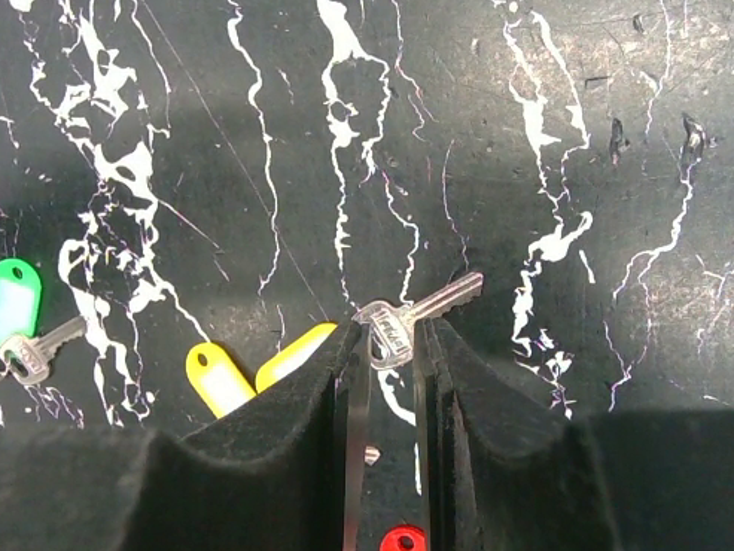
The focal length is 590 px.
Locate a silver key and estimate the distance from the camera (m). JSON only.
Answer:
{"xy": [445, 292], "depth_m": 0.199}

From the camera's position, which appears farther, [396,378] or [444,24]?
[396,378]

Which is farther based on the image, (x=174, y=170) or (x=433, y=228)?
(x=174, y=170)

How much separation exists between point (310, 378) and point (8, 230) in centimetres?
22.0

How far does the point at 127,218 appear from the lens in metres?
0.240

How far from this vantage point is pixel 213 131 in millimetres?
218

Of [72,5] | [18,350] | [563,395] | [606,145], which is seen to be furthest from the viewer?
[18,350]

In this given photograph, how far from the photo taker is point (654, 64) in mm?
163

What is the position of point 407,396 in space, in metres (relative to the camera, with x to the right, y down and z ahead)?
(0.015, 0.044, 0.215)

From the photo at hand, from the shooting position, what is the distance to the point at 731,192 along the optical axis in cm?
16.4

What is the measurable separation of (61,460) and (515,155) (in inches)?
6.65

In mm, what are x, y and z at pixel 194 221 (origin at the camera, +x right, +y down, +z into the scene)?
(-66, -21, 229)

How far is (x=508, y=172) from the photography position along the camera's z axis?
185 millimetres

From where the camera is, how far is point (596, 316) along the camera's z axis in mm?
185

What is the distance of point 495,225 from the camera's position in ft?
0.623

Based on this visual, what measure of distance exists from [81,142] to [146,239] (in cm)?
4.7

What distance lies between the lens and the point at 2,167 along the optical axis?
0.257m

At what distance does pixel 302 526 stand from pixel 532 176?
140 mm
